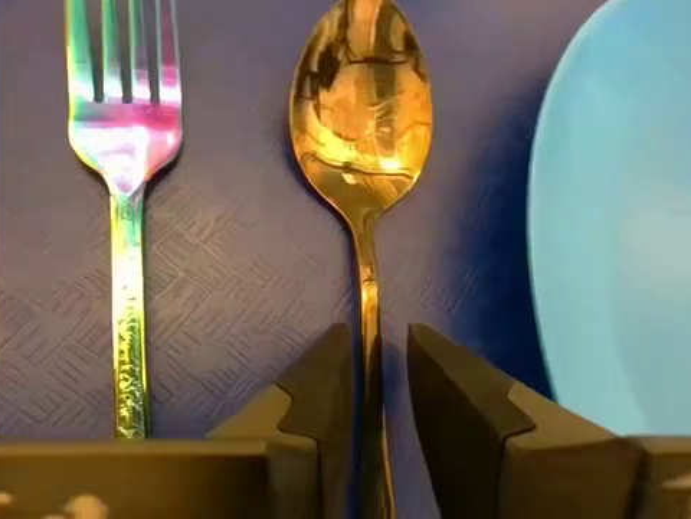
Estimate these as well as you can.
Input: If the arm adds an item to the right end of the row formed by the fork at (127, 216) and the spoon at (362, 100), which one does it go next to, the spoon at (362, 100) or the fork at (127, 216)?
Output: The spoon
Input: Suppose a light puff of air blows the spoon at (362, 100) slightly toward the camera's right. Do the spoon at (362, 100) and the fork at (127, 216) end up further apart or closer together?
Output: Further apart
